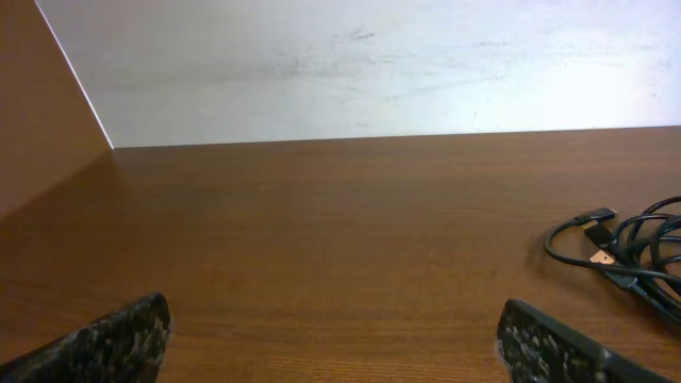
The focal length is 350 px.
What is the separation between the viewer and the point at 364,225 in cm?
41.2

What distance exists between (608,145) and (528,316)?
22.87 inches

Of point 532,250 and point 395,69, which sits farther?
point 395,69

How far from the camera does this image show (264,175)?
1.800 feet

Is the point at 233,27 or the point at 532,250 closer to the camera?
the point at 532,250

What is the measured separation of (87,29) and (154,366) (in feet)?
2.331

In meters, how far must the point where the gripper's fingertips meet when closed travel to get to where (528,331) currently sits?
0.048

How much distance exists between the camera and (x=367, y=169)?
0.530 meters

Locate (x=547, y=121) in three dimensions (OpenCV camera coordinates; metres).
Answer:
(0.350, -0.120, 0.583)

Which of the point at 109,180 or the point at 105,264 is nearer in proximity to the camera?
the point at 105,264

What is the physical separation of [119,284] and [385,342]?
0.285m

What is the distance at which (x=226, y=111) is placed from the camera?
64.0 cm

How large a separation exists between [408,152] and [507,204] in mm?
192

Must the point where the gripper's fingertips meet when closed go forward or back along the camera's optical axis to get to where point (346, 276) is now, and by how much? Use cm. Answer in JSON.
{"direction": "forward", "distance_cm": 24.9}

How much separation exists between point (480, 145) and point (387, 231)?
27.1 cm

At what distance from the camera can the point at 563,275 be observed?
0.318 m

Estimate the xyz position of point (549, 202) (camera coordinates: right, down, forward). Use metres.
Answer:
(0.252, 0.012, 0.415)

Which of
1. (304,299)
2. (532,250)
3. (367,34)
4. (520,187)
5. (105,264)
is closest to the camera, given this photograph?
(304,299)

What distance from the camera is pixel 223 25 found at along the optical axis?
55.9cm

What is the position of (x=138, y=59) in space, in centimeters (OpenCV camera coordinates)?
(-35.8, -23.6, 60.5)

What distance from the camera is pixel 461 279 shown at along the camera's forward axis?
1.070 ft

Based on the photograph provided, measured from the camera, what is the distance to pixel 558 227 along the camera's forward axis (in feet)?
1.216

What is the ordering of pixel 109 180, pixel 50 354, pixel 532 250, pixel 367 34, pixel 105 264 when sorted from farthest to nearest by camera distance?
pixel 109 180 → pixel 367 34 → pixel 105 264 → pixel 532 250 → pixel 50 354

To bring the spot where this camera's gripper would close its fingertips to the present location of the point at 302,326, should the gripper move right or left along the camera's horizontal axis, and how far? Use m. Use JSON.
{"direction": "left", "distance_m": 0.033}

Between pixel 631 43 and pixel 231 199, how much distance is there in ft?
2.069

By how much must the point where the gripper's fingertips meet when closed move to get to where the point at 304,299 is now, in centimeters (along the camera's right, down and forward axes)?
(-3.3, 6.7, 22.8)

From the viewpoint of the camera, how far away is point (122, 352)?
75 millimetres
